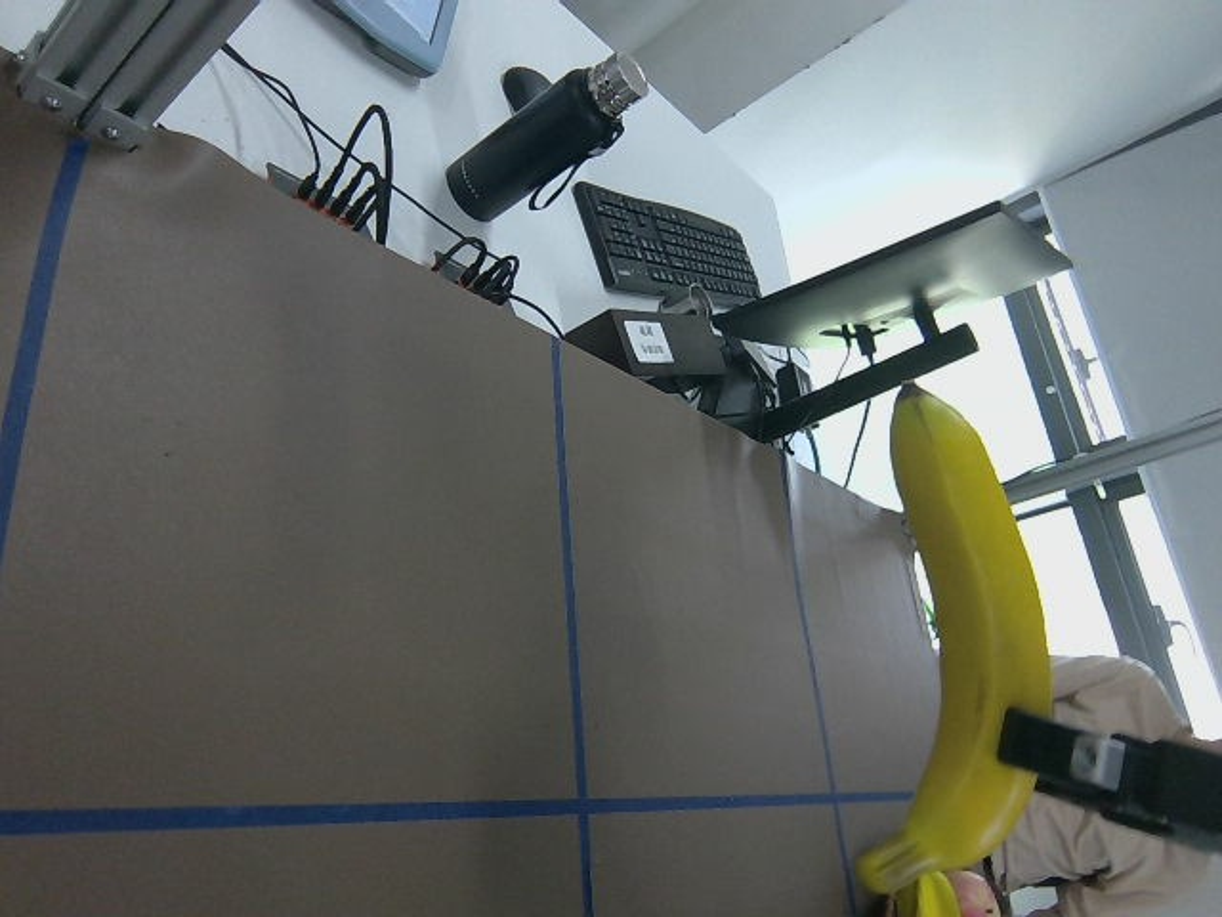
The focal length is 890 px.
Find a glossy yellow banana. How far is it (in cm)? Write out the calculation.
Position in the image: (969, 801)
Opposite edges: (948, 867), (981, 440)
Apparent size = √((981 − 948)² + (867 − 440)²) = 428 px
True size ≈ 17.9 cm
Distance = focal length × true size / apparent size = 890 × 17.9 / 428 = 37.2 cm
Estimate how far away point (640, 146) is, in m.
1.34
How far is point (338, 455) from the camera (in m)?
0.57
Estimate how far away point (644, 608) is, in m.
0.78
